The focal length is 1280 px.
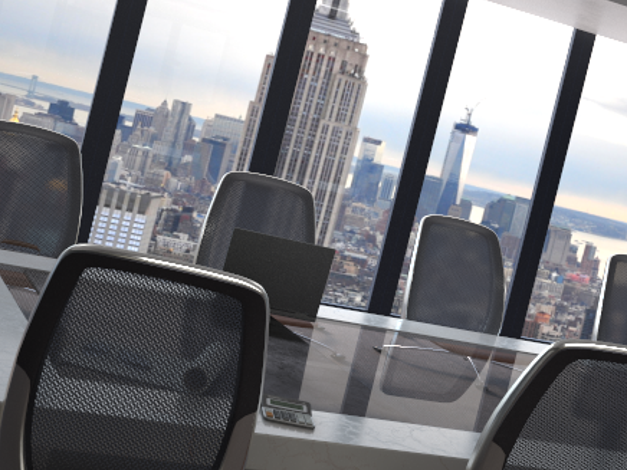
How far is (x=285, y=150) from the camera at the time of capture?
9017 mm

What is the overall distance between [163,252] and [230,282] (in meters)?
6.52

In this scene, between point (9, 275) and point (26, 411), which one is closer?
point (26, 411)

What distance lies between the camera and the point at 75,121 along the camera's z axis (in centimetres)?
848

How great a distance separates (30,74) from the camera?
833cm

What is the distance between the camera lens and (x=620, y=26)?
858cm

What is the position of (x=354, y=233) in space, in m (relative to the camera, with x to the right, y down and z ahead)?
(0.30, -0.01, 9.32)

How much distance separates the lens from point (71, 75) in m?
8.42

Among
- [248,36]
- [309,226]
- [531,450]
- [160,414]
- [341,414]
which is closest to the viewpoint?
[160,414]

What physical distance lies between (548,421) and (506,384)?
145 cm

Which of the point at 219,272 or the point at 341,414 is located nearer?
the point at 219,272

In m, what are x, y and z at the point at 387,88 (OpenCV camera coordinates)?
(0.54, -1.06, 9.20)

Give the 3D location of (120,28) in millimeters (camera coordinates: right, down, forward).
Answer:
(-1268, -1365, 8453)

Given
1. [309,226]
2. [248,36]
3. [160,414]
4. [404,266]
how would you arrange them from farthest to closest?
[404,266]
[248,36]
[309,226]
[160,414]

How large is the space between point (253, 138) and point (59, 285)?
21.5ft

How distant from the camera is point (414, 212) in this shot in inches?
372

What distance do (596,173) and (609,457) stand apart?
23.7ft

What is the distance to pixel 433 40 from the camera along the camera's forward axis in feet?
30.4

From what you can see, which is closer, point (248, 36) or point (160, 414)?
point (160, 414)

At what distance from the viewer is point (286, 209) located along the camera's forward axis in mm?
5334

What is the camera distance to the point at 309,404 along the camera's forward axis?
3227 mm

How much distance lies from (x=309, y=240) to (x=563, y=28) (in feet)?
16.3

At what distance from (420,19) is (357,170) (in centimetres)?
120
